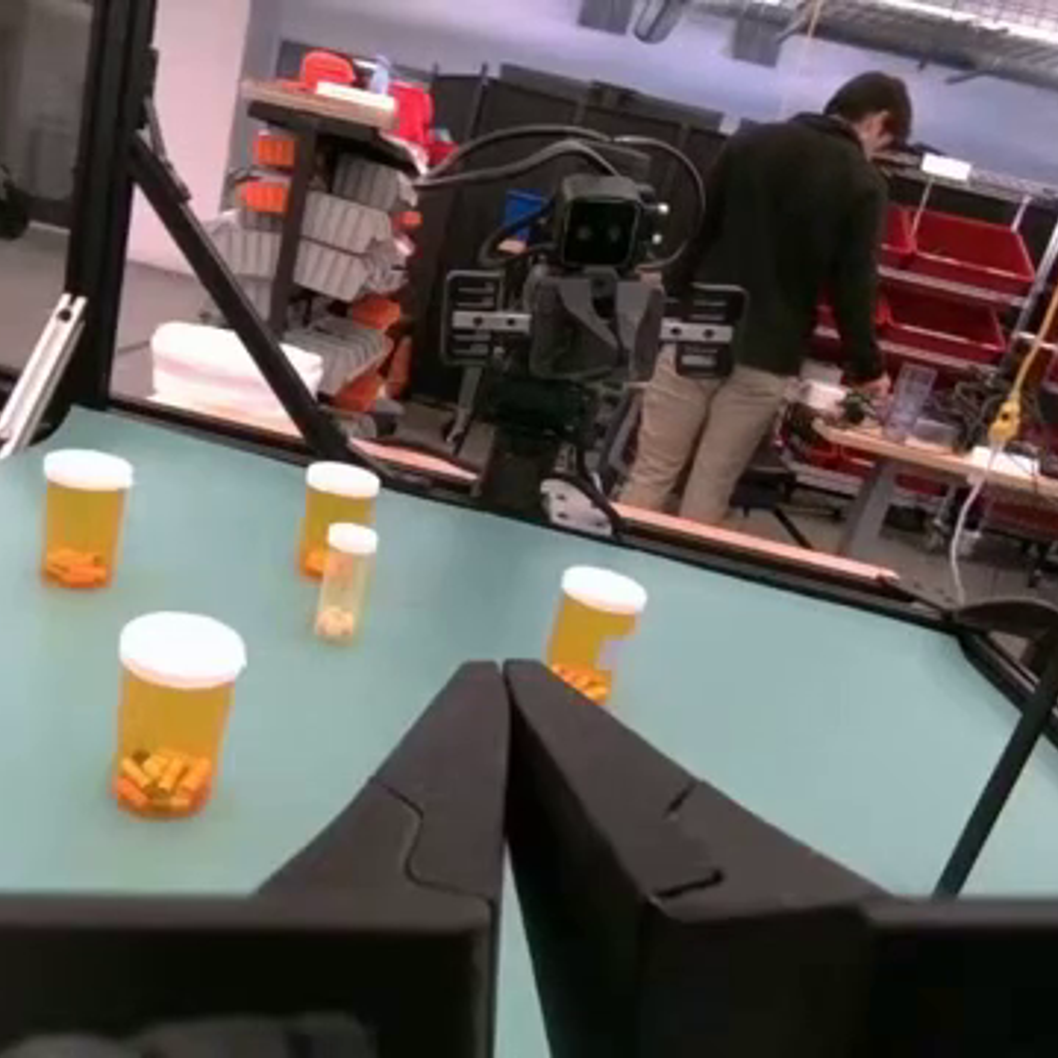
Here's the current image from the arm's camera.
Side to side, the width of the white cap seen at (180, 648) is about 0.044m.
